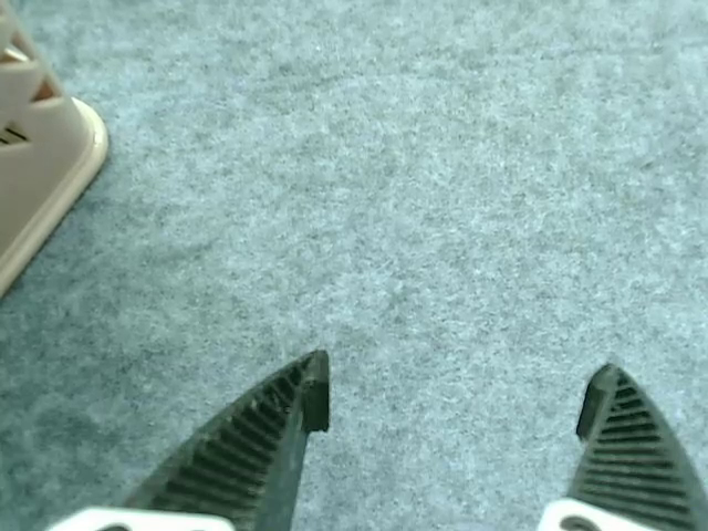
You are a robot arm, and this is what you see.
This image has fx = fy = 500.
[INFO] the surface at (44, 371) depth estimate (m): 0.152
[INFO] depth separation the surface at (361, 376) to the surface at (271, 116) (m): 0.025
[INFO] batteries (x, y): not in this picture
[INFO] basket position in the image: (44, 166)
